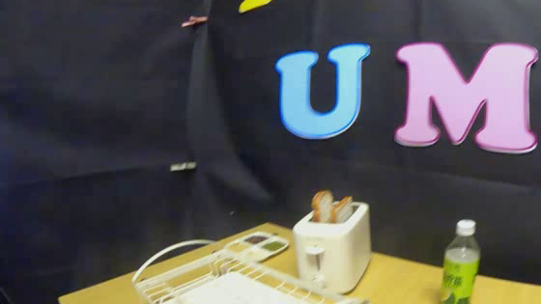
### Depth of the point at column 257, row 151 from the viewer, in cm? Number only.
108.6

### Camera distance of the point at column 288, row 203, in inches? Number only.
40.3

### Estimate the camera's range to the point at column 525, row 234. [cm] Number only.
53.2

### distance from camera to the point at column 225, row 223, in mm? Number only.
1256

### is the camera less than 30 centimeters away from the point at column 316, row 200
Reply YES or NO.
NO.

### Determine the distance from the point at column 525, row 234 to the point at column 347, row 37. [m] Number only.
0.761

